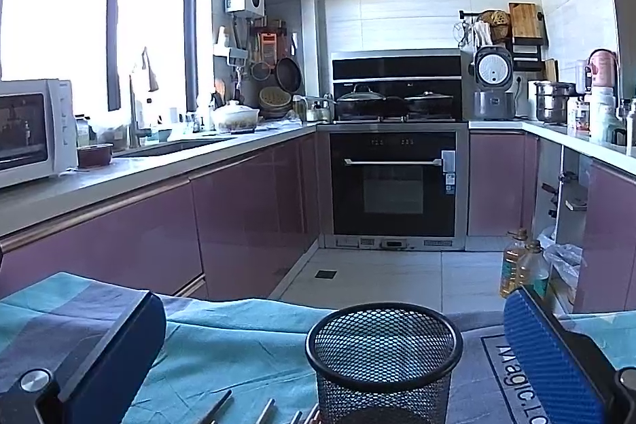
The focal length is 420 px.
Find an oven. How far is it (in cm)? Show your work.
Position in the image: (399, 178)
Edges: (332, 184), (466, 187)
Size in pixels = √((466 - 332)² + (187 - 184)²) = 134 px
True size ≈ 76.6 cm
Distance = focal length × true size / size in pixels = 420 × 76.6 / 134 = 240.1 cm
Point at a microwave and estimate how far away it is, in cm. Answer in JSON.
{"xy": [18, 129], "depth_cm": 72.3}
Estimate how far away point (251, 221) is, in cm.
160.0
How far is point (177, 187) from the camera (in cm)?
109.1
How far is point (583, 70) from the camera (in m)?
1.616
